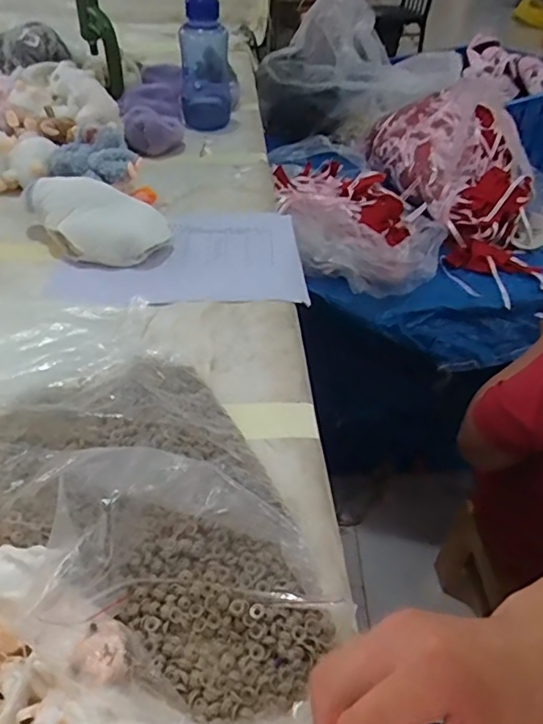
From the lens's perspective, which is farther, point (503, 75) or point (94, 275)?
point (503, 75)

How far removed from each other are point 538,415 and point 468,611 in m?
0.631

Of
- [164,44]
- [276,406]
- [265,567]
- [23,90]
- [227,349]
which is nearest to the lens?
[265,567]

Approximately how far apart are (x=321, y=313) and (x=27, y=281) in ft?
1.617

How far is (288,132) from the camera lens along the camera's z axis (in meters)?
1.431

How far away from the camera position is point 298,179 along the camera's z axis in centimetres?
112.3

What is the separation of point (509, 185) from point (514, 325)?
311mm

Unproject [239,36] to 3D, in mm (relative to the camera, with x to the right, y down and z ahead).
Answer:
(-84, -857, 1435)

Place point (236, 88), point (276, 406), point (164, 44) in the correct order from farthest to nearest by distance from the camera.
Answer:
1. point (164, 44)
2. point (236, 88)
3. point (276, 406)

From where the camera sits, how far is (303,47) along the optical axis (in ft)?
4.305

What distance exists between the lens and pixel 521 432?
0.650 m

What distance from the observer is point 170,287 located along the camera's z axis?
656 millimetres

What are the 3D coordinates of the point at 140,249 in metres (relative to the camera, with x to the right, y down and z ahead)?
(-0.162, -0.139, 0.674)

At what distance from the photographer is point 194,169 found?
887 mm

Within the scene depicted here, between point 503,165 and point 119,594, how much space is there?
1217 millimetres

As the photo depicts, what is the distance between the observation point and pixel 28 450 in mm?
419

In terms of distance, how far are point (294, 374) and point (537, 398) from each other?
30.3 cm

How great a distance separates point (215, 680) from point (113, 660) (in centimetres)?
5.9

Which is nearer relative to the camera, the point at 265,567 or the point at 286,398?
the point at 265,567

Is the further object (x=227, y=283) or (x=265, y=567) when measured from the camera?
(x=227, y=283)

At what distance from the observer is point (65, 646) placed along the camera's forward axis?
0.994 feet

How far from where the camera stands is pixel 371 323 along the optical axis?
926 mm

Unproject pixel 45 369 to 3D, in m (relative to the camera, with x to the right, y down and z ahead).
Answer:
(-0.217, 0.007, 0.522)
